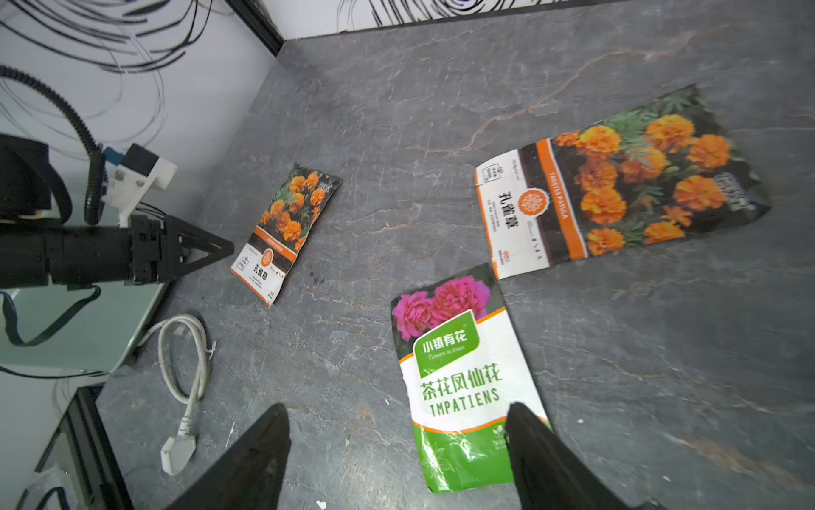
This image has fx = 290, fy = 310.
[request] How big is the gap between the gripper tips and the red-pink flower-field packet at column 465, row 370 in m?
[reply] 0.155 m
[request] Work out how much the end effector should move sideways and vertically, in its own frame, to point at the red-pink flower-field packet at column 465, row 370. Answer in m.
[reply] right by 0.053 m, then down by 0.097 m
